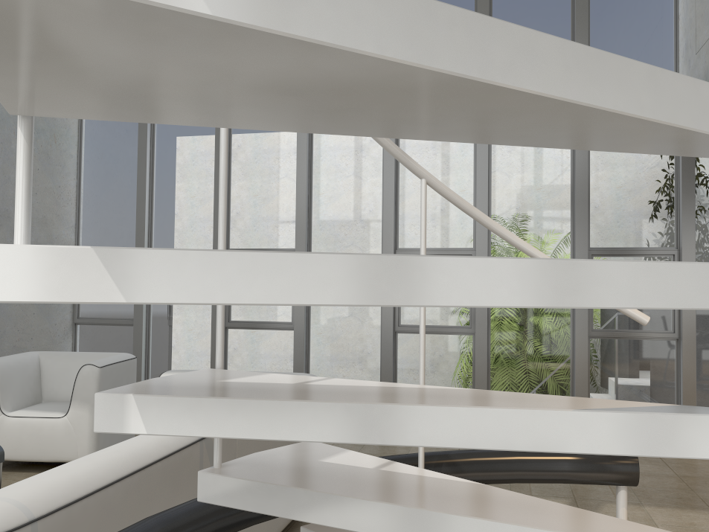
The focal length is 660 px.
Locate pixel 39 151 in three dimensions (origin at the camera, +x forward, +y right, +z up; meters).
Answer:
(6.84, -3.29, 1.19)

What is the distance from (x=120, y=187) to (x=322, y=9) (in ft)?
24.2

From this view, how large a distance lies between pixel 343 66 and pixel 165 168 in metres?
7.10

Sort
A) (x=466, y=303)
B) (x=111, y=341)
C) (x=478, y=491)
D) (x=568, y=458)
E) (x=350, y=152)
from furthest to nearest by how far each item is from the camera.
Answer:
(x=111, y=341) → (x=350, y=152) → (x=568, y=458) → (x=478, y=491) → (x=466, y=303)

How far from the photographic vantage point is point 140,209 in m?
7.18

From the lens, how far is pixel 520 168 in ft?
21.2

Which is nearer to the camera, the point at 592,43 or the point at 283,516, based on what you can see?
the point at 283,516

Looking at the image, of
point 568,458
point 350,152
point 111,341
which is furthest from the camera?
point 111,341

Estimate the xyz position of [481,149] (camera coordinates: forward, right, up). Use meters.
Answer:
(6.43, 1.23, 1.13)

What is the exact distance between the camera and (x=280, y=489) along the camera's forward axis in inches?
47.8

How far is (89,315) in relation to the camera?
7388 millimetres

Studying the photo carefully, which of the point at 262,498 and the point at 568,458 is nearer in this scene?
the point at 262,498

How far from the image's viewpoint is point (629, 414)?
0.90m

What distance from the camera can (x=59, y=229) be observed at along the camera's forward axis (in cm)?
716

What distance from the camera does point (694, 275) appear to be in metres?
0.83

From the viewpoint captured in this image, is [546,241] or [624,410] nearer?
[624,410]

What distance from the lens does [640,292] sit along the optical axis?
2.67ft

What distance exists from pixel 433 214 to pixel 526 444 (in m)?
5.78

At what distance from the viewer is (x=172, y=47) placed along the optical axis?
50 cm

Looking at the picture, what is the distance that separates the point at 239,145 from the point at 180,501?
5530 millimetres

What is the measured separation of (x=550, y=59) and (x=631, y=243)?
6.08 meters

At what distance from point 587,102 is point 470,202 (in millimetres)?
5986

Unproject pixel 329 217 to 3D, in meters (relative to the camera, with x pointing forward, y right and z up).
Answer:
(6.84, -0.26, 0.50)
